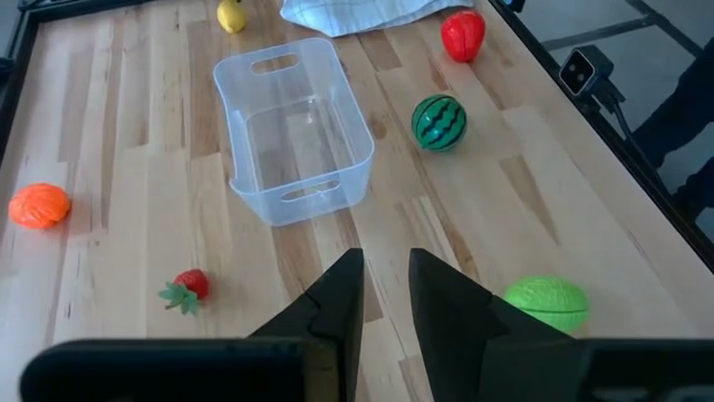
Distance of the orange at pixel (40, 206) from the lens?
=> 15.2 in from the camera.
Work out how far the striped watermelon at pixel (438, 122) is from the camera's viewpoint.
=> Its depth is about 15.5 in.
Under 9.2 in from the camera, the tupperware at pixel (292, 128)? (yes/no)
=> No.
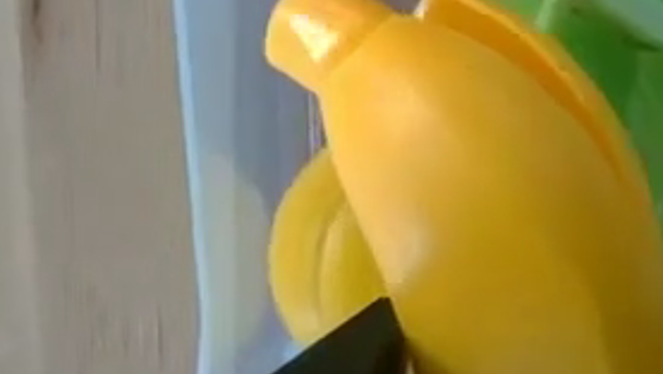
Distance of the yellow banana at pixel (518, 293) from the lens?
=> 3.3 in from the camera.
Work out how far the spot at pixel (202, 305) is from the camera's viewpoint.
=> Its depth is about 7.7 in.
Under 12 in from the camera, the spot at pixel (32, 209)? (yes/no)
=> Yes.
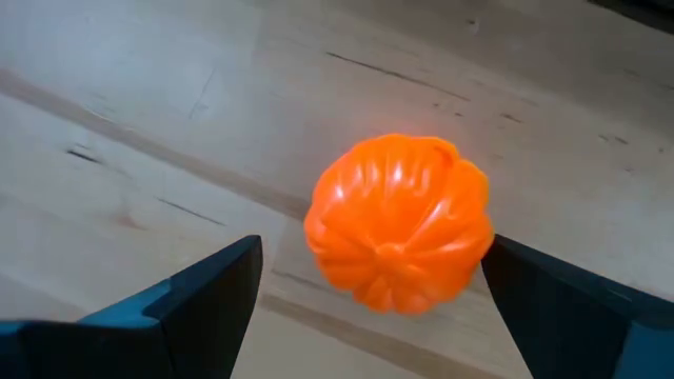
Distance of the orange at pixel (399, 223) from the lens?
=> 3.4 in from the camera.
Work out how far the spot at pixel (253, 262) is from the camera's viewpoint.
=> Its depth is about 3.9 in.
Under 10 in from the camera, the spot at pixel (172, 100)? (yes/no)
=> Yes.
